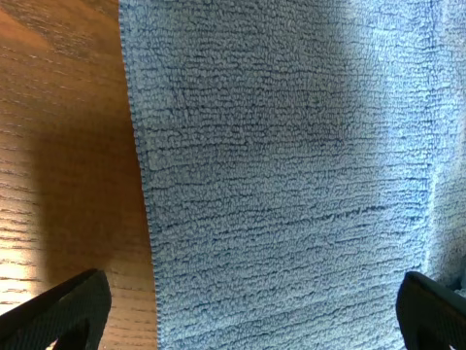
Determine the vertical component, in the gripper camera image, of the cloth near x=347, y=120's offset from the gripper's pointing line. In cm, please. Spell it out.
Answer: three centimetres up
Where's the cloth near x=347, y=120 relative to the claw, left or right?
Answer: right
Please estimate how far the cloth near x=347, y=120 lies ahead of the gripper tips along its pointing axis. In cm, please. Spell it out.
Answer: eight centimetres
